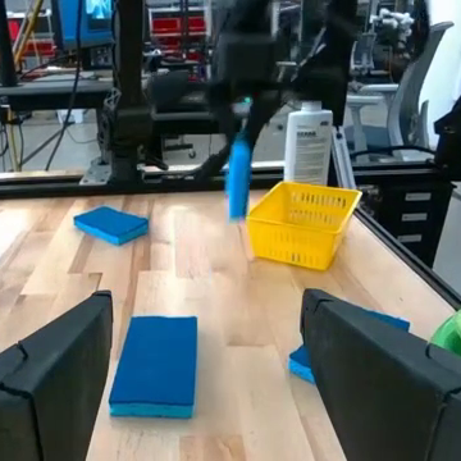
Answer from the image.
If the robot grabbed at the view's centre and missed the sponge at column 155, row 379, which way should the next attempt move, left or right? Left
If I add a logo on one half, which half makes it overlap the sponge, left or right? Left
